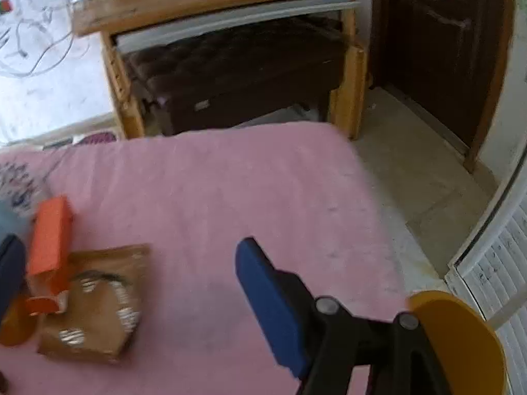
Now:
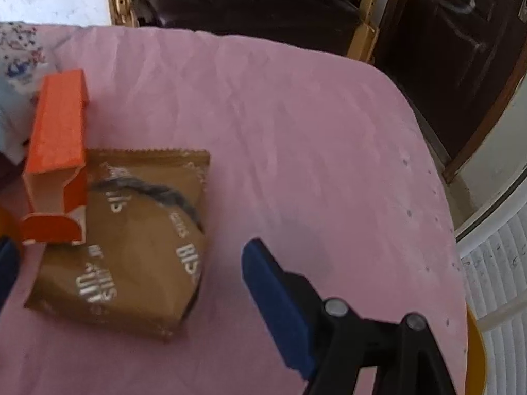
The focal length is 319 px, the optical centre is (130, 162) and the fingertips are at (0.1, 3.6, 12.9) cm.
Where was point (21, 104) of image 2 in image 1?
[24, 225]
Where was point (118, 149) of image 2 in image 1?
[90, 250]
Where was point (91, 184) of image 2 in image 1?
[72, 276]
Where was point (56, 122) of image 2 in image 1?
[45, 239]
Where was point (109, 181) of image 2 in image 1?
[84, 272]
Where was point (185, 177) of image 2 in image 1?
[130, 264]
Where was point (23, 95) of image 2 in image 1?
[26, 218]
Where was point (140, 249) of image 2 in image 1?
[98, 313]
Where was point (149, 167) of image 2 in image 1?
[110, 259]
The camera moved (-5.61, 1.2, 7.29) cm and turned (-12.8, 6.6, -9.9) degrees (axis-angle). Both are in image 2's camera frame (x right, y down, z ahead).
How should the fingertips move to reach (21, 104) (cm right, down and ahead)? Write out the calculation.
Match in image 1: (24, 225)
Lens distortion: small
With the camera's turn undone = (24, 225) rotated by (12.8, -6.6, 9.9) degrees = (-20, 131)
Disparity in x = -20 − 21 = -41 px
Pixels from centre = -20 − 130 = -150 px
Depth = (focal length × move right − pixels from centre × move ahead) ÷ disparity = (319 × (-5.61) − (-150) × 7.29) ÷ (-41) = (-1789.59 − (-1093.5)) ÷ (-41) = -696.09 ÷ (-41) = 17.0 cm
Right of the camera ≈ -6.2 cm
Down from the camera ≈ -3.3 cm
Offset = (right, down, depth) − fingertips = (-6.2, -3.3, 17.0) − (0.1, 3.6, 12.9) = (-6.3, -6.9, 4.1) cm
If I closed now, would that point be between the fingertips? no
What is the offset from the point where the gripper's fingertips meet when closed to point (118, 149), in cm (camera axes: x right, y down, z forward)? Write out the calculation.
Match in image 1: (90, 250)
Lens distortion: small
With the camera's turn undone = (90, 250) rotated by (12.8, -6.6, 9.9) degrees = (46, 167)
Disparity in x = 46 − 118 = -72 px
Pixels from centre = 46 − 130 = -84 px
Depth = (focal length × move right − pixels from centre × move ahead) ÷ disparity = (319 × (-5.61) − (-84) × 7.29) ÷ (-72) = (-1789.59 − (-612.36)) ÷ (-72) = -1177.23 ÷ (-72) = 16.4 cm
Right of the camera = (x − centre x) × depth ÷ focal length = (118 − 130) × 16.4 ÷ 319 = -0.6 cm
Down from the camera = (y − centre y) × depth ÷ focal length = (149 − 162) × 16.4 ÷ 319 = -0.7 cm
Offset = (right, down, depth) − fingertips = (-0.6, -0.7, 16.4) − (0.1, 3.6, 12.9) = (-0.7, -4.3, 3.5) cm
If I closed now, would that point be between the fingertips? no
